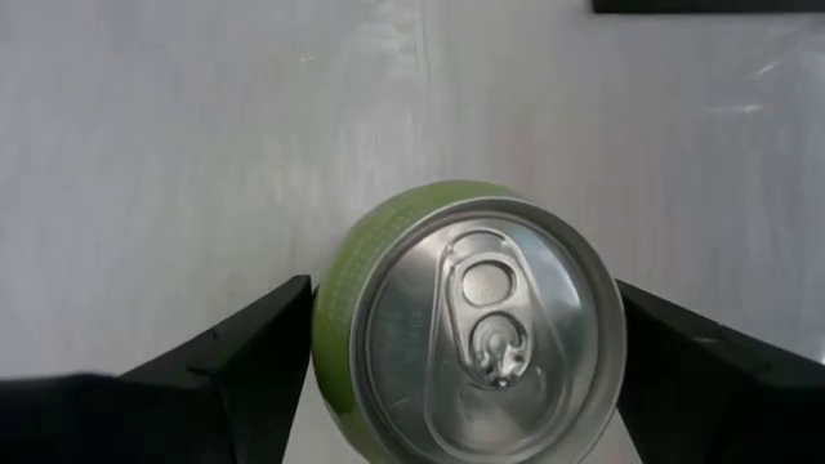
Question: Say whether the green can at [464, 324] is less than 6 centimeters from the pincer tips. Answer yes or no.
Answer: yes

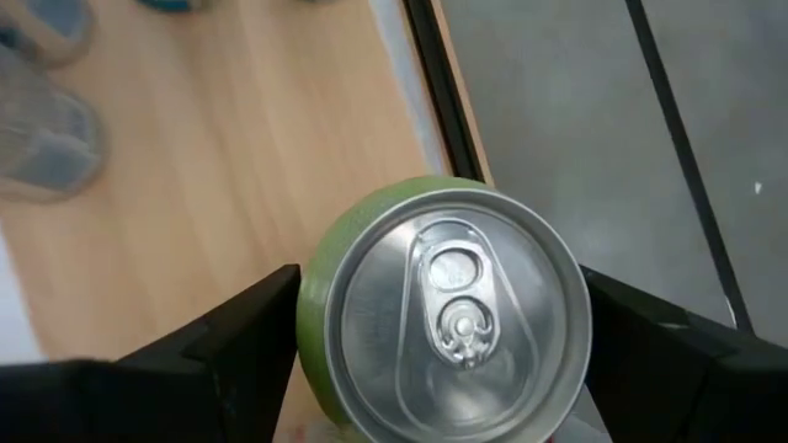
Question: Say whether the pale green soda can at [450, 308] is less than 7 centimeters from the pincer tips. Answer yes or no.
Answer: yes

